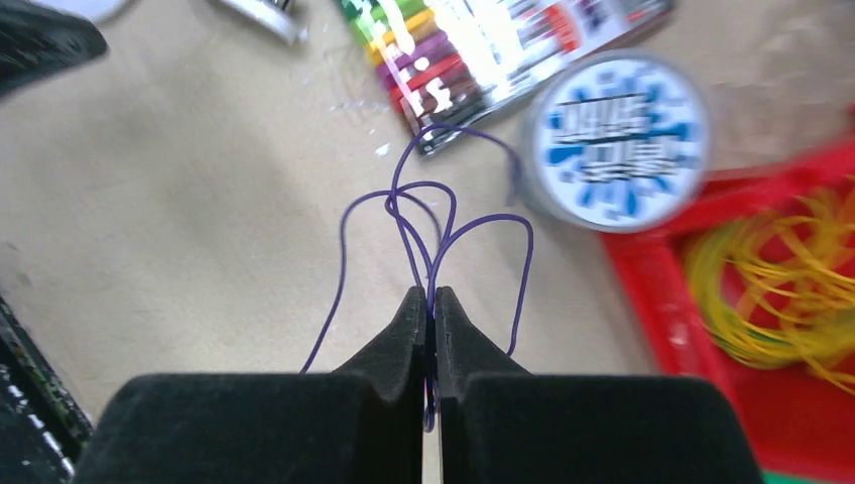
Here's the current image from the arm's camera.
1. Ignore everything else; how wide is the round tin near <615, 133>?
That'd be about 6.4 cm.
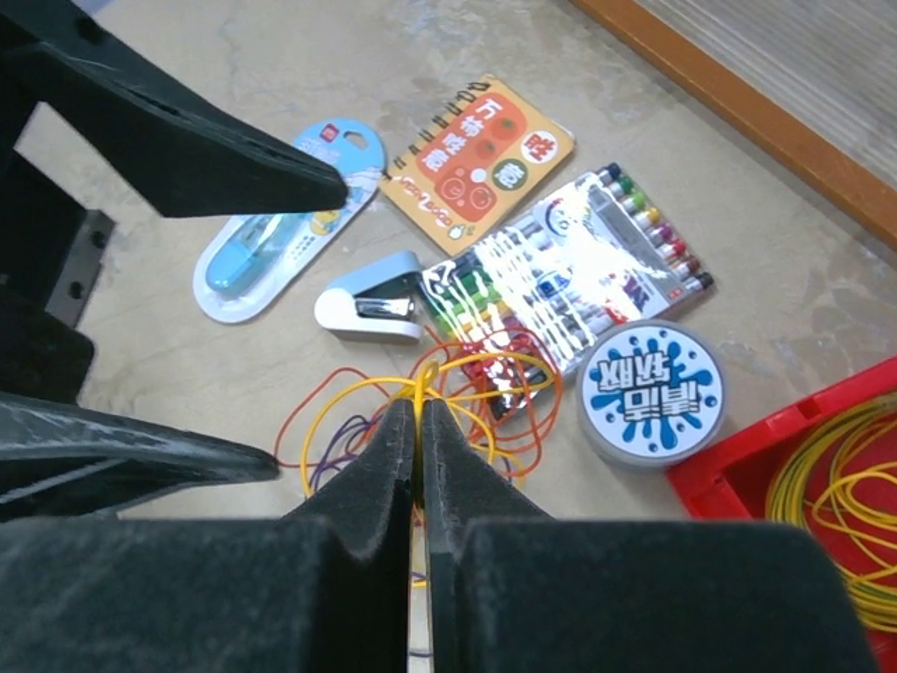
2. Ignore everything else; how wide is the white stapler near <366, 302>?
That'd be about 5.7 cm.
